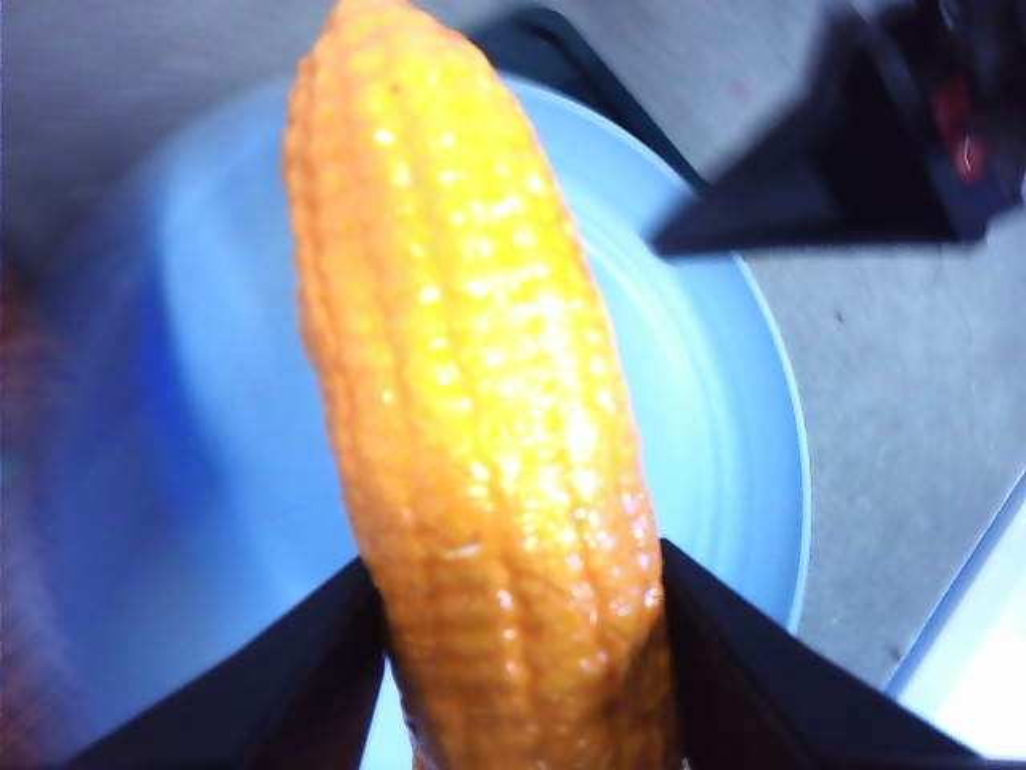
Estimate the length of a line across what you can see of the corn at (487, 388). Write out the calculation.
True size ≈ 4.1 cm
Opposite edges: (330, 429), (617, 356)
Size in the image = √((617 - 330)² + (429 - 356)²) = 296 px
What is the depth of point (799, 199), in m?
0.21
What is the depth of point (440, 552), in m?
0.09
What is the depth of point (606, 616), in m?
0.09
